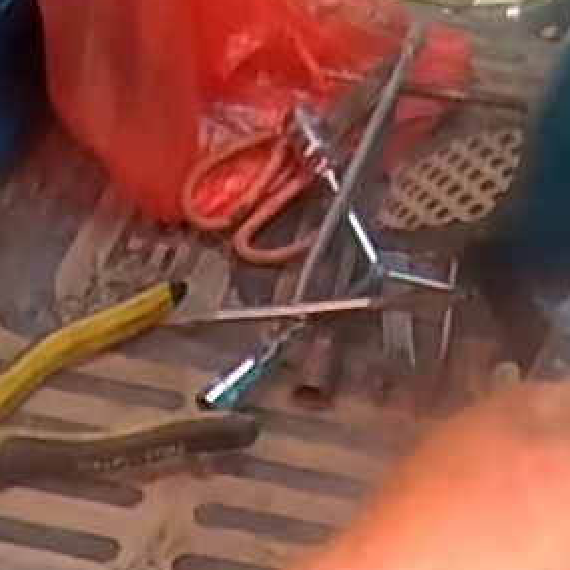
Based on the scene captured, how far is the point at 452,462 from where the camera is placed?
25.9 cm

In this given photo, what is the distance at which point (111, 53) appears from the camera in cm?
65.3

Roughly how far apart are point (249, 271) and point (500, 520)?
0.43 meters

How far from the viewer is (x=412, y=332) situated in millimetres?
625

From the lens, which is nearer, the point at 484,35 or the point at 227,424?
the point at 227,424

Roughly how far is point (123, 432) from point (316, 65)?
1.063 feet

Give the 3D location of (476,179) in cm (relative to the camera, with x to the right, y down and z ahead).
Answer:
(8.8, -4.8, 53.5)

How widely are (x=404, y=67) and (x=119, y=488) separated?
345 millimetres

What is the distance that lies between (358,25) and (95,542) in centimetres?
44.0

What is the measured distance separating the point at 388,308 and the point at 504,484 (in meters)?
0.39

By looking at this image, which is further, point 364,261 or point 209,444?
point 364,261

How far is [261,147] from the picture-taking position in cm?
72.5

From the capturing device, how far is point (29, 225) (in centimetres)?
69.9

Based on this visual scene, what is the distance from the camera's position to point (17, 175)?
0.74 m

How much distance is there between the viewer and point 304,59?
762mm

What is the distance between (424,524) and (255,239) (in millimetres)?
443

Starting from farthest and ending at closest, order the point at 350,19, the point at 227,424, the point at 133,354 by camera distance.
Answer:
1. the point at 350,19
2. the point at 133,354
3. the point at 227,424

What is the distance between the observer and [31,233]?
2.276 ft

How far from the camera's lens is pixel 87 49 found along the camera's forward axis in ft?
2.17

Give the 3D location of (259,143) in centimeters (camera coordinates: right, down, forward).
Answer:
(-1.6, -8.8, 72.7)

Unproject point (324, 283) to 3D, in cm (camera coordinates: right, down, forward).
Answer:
(2.2, 0.0, 64.3)

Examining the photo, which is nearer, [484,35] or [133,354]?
[133,354]

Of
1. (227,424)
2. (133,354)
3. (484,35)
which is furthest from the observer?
(484,35)
